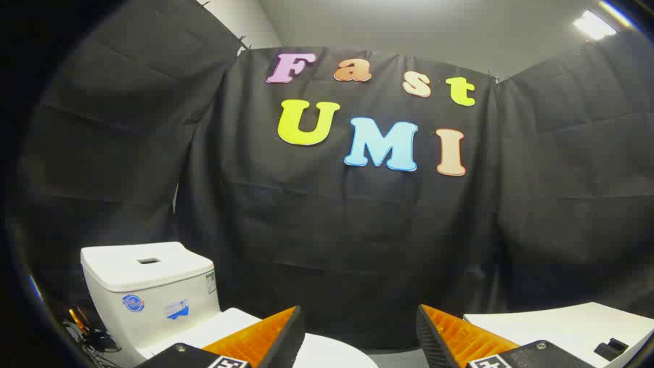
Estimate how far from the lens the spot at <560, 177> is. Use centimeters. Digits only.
67.1
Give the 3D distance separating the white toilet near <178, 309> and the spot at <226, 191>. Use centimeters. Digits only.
81.4
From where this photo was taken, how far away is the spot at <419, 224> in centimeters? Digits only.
109.2
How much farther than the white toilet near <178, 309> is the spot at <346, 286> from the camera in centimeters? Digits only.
63.2
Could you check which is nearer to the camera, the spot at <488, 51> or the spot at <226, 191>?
spot at <226, 191>
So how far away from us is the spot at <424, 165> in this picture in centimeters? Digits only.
114.0
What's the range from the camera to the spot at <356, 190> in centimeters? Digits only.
114.5
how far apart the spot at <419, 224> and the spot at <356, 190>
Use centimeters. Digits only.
37.0
